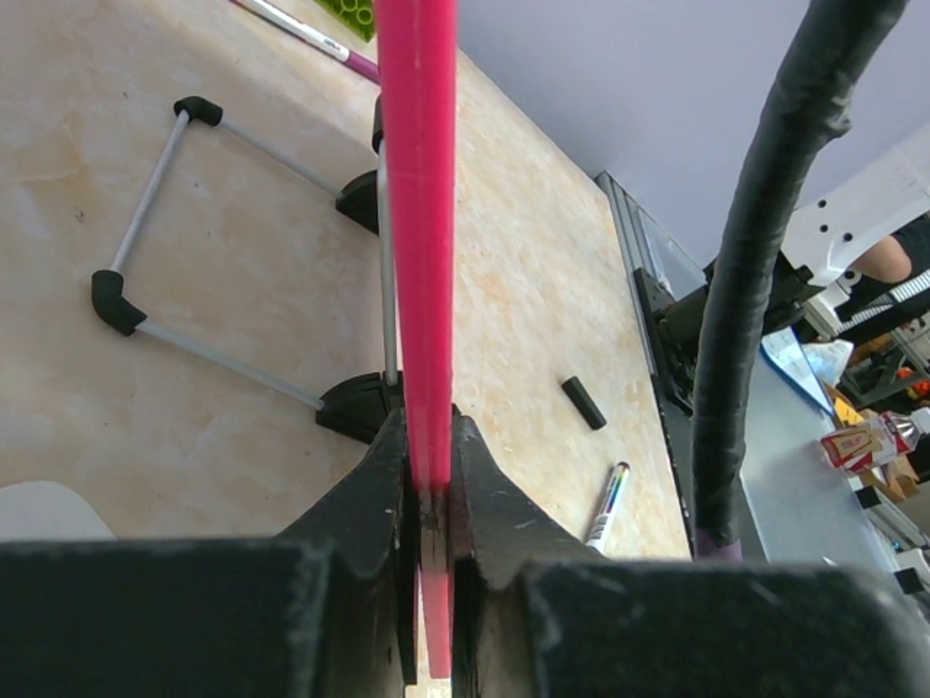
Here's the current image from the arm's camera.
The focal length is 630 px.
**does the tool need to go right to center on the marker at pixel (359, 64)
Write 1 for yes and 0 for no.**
0

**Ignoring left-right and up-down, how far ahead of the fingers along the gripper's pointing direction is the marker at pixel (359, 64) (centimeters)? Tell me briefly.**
Around 40.4 cm to go.

